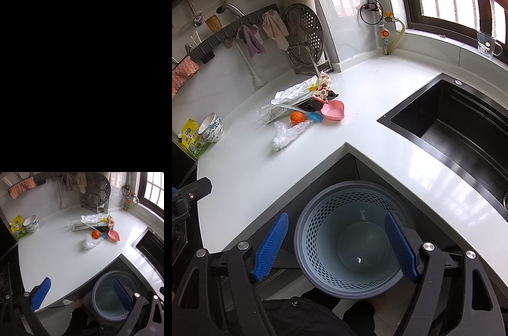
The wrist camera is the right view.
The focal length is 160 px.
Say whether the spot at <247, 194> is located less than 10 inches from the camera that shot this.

nope

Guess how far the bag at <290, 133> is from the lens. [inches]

14.9 inches

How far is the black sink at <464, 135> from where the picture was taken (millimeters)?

494 millimeters

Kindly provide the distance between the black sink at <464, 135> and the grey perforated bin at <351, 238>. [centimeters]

61.2 centimeters

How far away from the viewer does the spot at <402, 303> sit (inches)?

24.8 inches

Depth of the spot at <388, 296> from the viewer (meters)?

0.678 meters

